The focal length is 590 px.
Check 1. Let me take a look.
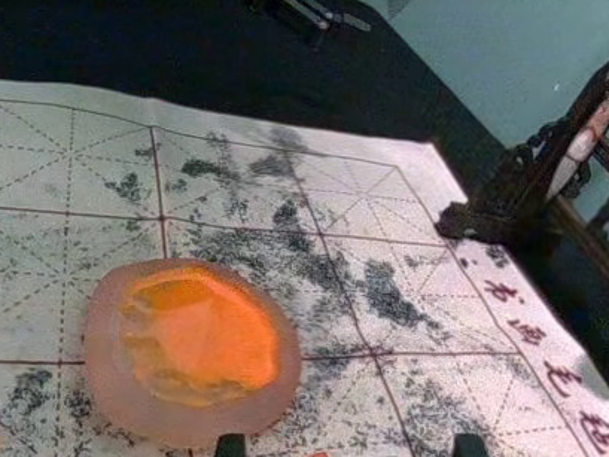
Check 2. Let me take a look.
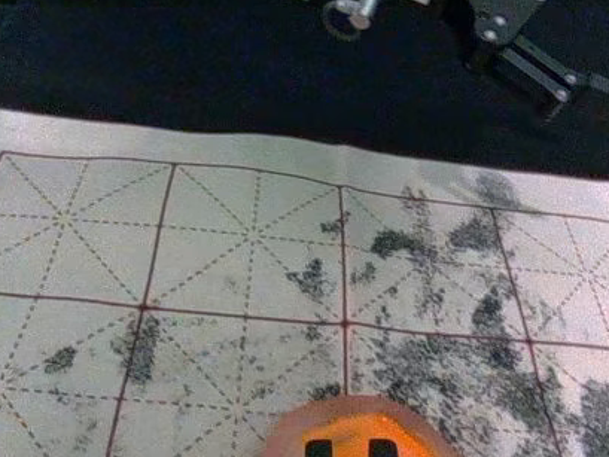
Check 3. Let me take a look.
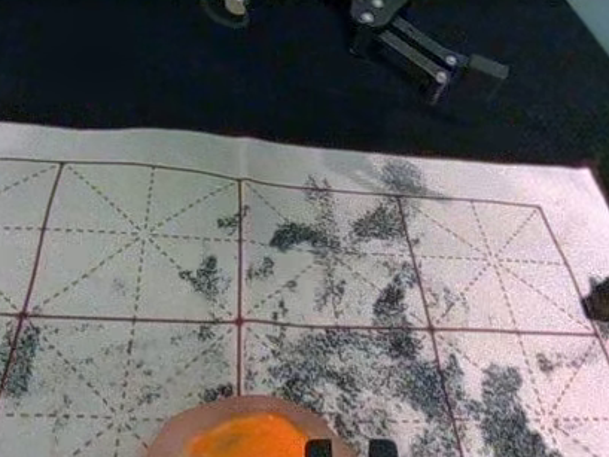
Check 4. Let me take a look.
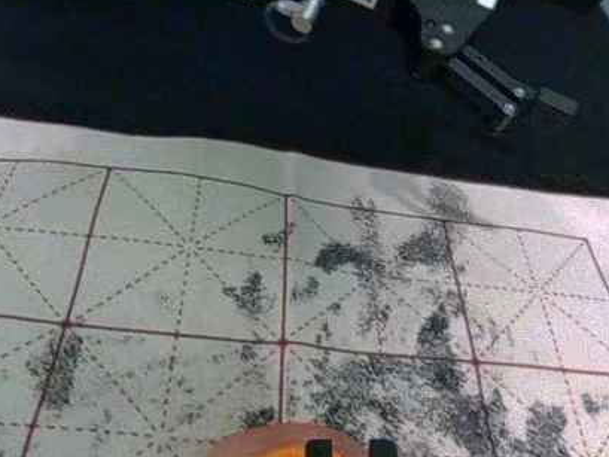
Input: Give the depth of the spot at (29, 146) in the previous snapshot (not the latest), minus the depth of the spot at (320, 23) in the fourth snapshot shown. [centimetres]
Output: -14.8 cm
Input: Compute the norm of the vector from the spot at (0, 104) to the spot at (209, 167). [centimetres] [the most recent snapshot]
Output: 12.9 cm
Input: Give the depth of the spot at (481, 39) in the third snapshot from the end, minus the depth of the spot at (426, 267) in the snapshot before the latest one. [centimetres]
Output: -6.2 cm
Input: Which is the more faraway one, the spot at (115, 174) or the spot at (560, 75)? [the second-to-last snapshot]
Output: The spot at (560, 75)
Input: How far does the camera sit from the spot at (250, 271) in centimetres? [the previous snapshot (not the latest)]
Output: 30.5 cm
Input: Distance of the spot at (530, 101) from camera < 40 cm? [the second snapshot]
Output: Yep
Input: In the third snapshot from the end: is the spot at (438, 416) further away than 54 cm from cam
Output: Nope
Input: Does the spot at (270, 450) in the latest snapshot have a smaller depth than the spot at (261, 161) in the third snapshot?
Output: Yep
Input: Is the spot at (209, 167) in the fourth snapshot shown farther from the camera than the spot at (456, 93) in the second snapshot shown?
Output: Nope
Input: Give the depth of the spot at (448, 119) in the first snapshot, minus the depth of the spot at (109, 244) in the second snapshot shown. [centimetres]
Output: 29.7 cm
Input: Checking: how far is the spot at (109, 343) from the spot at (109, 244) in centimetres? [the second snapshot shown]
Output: 6.0 cm
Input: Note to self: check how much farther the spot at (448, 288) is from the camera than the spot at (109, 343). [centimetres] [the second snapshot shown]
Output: 5.1 cm
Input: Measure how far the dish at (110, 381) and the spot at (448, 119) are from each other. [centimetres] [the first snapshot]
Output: 46.7 cm
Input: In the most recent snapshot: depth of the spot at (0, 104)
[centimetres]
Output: 35.5 cm
